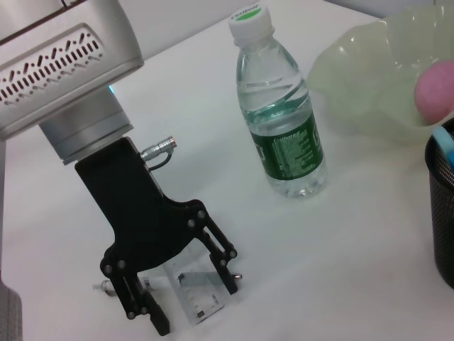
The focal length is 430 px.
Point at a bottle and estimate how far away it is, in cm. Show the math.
Position in the image: (273, 95)
Endpoints: (242, 113), (307, 90)
Size in the image = sqrt((307 - 242)^2 + (113 - 90)^2) = 69 px
Actual size ≈ 5.8 cm
Depth = focal length * actual size / size in the image = 430 * 5.8 / 69 = 36.1 cm
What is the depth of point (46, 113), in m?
0.24
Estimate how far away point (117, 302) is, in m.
0.40
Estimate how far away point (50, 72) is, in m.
0.24
